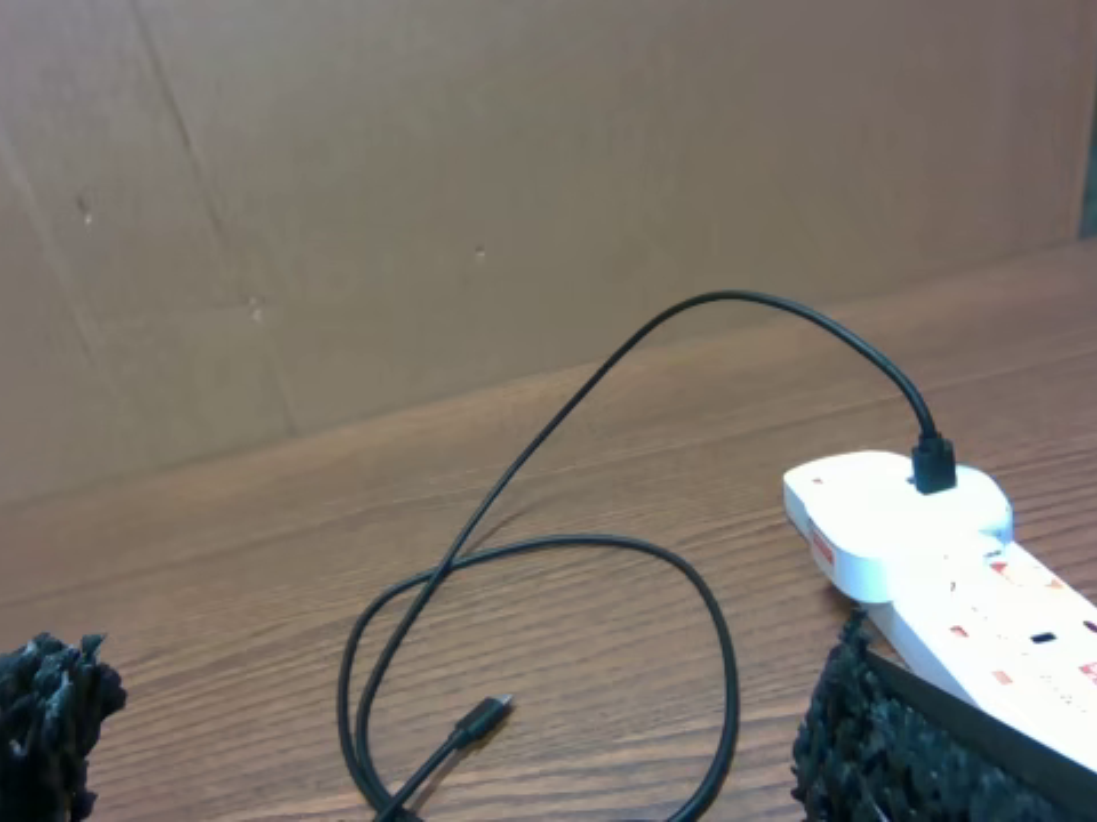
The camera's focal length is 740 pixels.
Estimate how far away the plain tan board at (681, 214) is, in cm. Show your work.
Physical size ≈ 68.2 cm
Endpoints: (220, 214), (1075, 214)
Apparent size = 1075 − 220 = 855 px
Distance from the camera = focal length × physical size ÷ apparent size = 740 × 68.2 ÷ 855 = 59.0 cm
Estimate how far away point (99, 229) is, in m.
0.586
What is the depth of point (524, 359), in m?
0.633
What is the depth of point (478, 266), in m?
0.600
